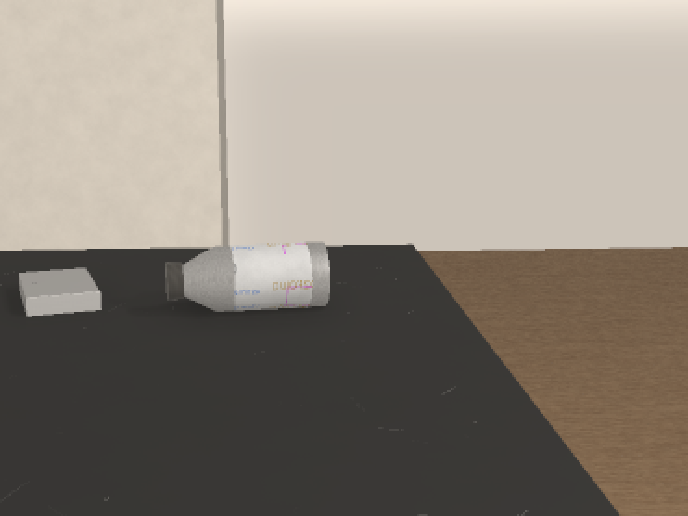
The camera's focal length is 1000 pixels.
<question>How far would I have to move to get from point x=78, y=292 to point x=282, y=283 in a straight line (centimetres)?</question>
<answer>17.2cm</answer>
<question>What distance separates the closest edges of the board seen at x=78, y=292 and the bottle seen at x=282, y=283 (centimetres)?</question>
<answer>5.5cm</answer>
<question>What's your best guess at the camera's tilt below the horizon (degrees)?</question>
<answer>12°</answer>
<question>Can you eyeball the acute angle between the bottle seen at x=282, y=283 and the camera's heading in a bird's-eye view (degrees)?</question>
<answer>77°</answer>
